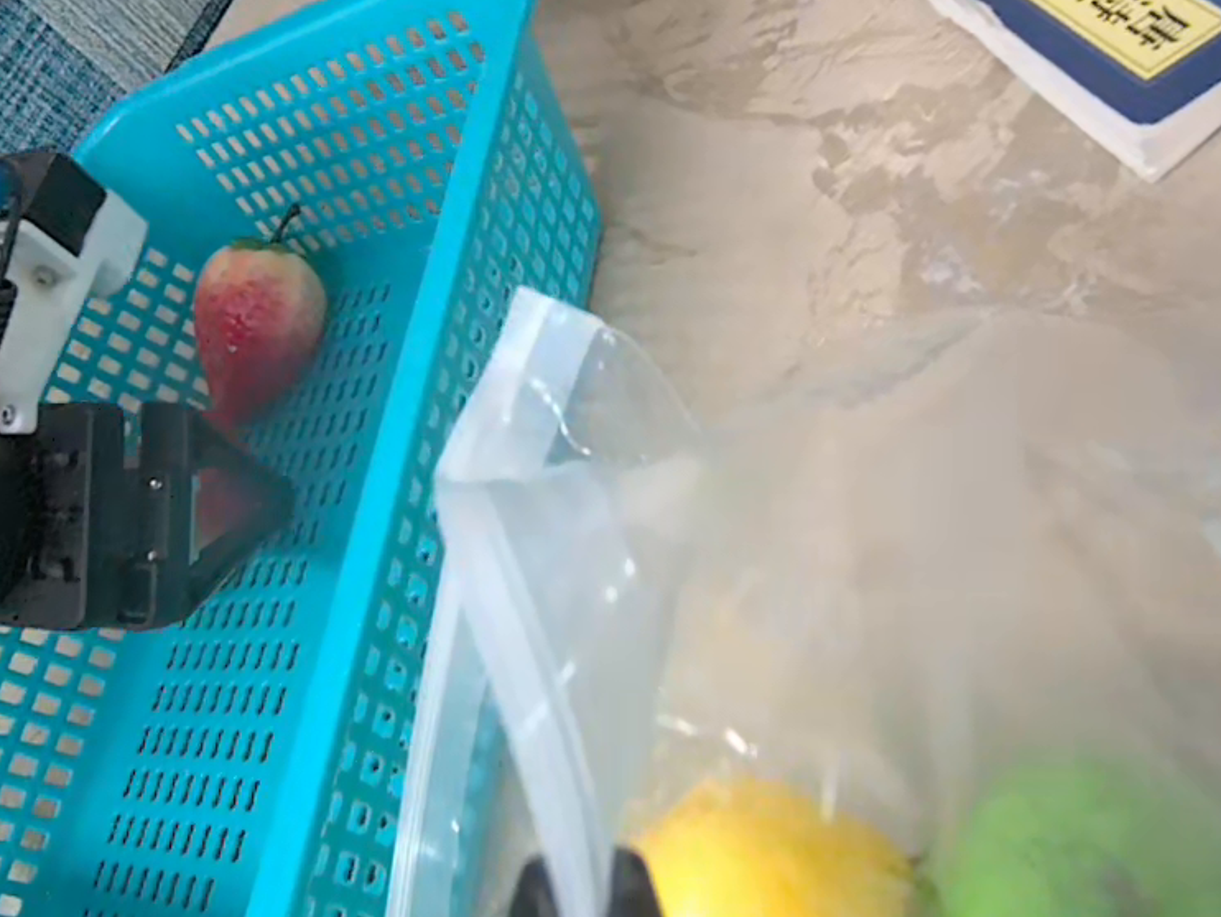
(1) 10 centimeters of clearance, enough for the red strawberry seen at column 262, row 293?
A) Yes
B) No
Solution: A
(2) What is the distance between the camera and the red strawberry seen at column 262, row 293?
A) 24.8 centimeters
B) 169.9 centimeters
C) 47.2 centimeters
D) 89.5 centimeters
Solution: C
